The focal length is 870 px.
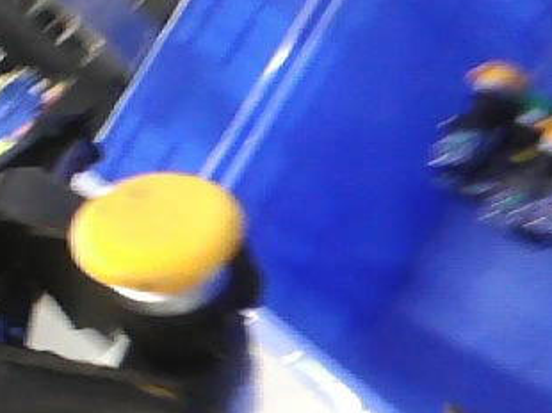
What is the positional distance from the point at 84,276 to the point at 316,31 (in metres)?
0.42

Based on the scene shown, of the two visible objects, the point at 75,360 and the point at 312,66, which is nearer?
the point at 75,360

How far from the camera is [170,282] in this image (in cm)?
18.3

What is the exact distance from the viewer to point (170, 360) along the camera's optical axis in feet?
0.67

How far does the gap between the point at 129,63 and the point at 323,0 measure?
46.5cm

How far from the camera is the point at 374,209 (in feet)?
2.16

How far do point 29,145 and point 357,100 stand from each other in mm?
392

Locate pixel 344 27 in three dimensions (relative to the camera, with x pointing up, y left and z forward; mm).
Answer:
(124, -47, 626)

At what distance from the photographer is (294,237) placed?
0.64 m

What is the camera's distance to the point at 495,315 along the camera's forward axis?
57.8cm

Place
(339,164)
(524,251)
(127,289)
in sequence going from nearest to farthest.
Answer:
(127,289) → (524,251) → (339,164)

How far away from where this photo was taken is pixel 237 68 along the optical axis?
1090 millimetres

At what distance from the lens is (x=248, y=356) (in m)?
0.21

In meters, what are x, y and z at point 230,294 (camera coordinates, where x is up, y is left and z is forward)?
(-0.021, 0.011, 0.203)

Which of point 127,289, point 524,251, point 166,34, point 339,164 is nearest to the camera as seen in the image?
point 127,289

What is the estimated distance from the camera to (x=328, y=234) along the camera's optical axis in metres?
0.65

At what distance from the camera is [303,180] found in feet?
2.07

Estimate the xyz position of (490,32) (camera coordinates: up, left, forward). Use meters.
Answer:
(0.126, -0.155, 0.669)

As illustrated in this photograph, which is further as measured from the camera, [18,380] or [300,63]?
[300,63]

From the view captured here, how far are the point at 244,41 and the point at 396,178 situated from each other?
482 mm

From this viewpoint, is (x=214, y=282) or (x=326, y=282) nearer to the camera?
(x=214, y=282)

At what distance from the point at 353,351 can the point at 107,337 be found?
44.5cm

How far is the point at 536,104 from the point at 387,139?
0.338 ft
